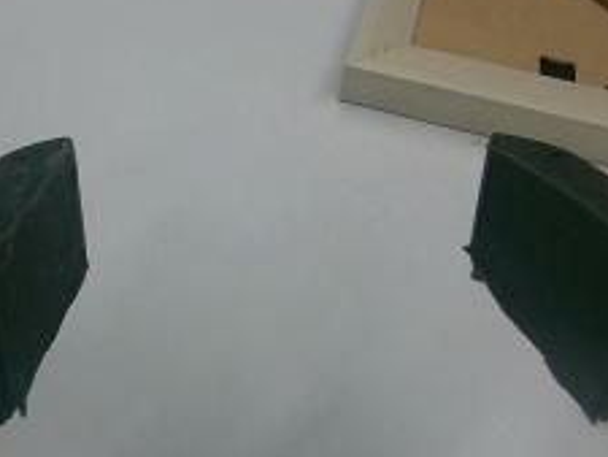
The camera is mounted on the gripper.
- The spot at pixel (182, 209) or the spot at pixel (414, 428): which one is nearer the camera? Answer in JSON.
- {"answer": "spot at pixel (414, 428)"}
- Between the spot at pixel (176, 312) and the spot at pixel (236, 201), which is at greater depth? Answer in JSON.
- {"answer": "spot at pixel (236, 201)"}
- How far is the spot at pixel (574, 425) to the spot at pixel (355, 74), in m? Answer in JSON.
- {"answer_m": 0.147}
- Can you tell how far the spot at pixel (574, 425) is from the camera, in m? Answer in JSON.
- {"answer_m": 0.179}
- Measure how far the spot at pixel (182, 209) and the spot at pixel (449, 179) are from each other. [m] Answer in JSON.
- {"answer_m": 0.103}
- Looking at this photo, what's the depth of the spot at pixel (449, 179), in m? Answer in JSON.
- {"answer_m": 0.233}
